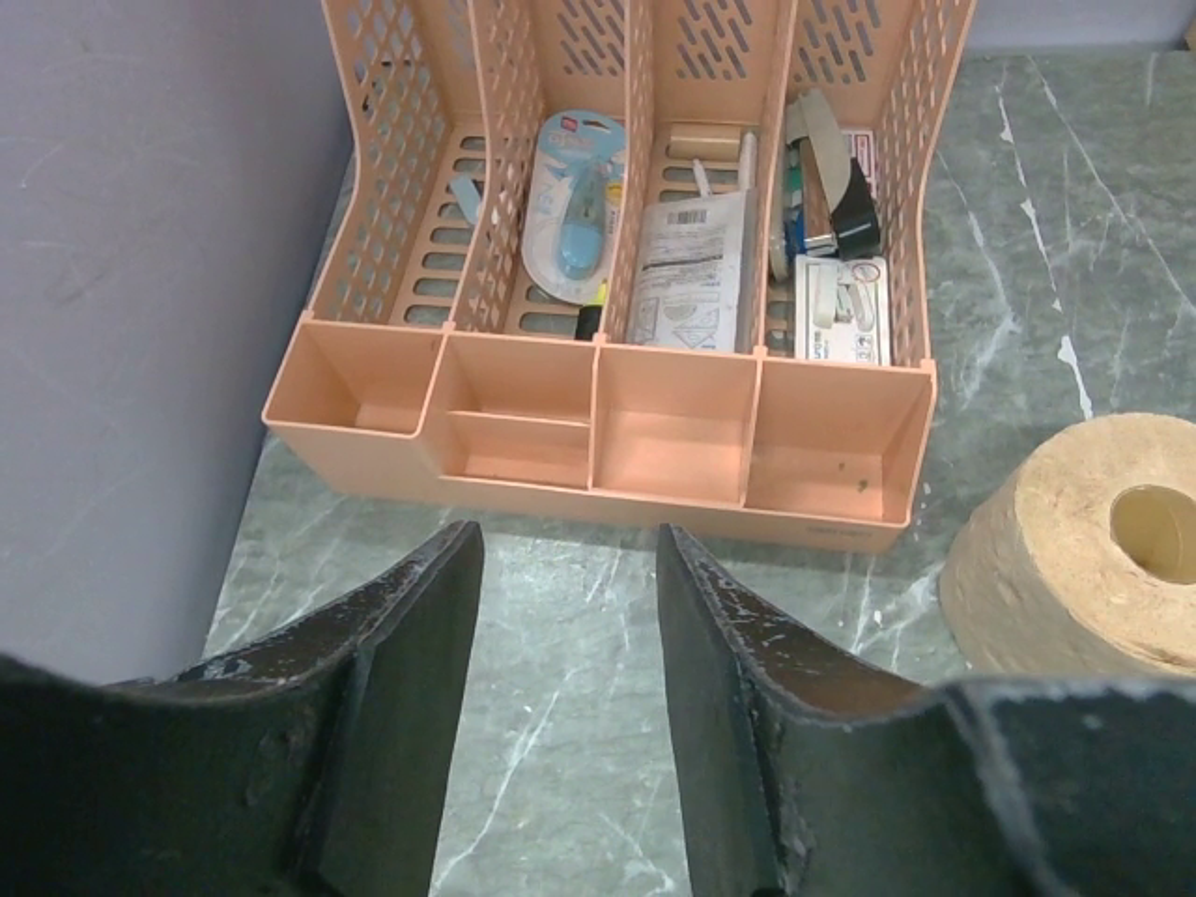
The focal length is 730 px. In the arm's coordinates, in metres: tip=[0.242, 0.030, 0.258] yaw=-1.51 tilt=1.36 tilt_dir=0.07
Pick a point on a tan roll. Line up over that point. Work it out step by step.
Tan roll: at (1069, 574)
Where the gripper would land: (631, 724)
Offset right in the picture: about 0.174 m
Offset up in the picture: about 0.038 m
Picture right, in the arm's axes = (cos(yaw), sin(yaw)) = (cos(-1.51), sin(-1.51)) = (0.061, -0.998)
Picture up, in the arm's axes = (-sin(yaw), cos(yaw)) = (0.998, 0.061)
Move = offset right * picture right + offset up * picture up = 0.174 * (0.061, -0.998) + 0.038 * (0.998, 0.061) = (0.049, -0.171) m
Goal = tip + move = (0.242, 0.030) + (0.049, -0.171) = (0.291, -0.141) m
Distance to move = sqrt(0.049^2 + (-0.171)^2) = 0.178 m
Already lined up (within 0.02 m)? 0.178 >= 0.02, so no
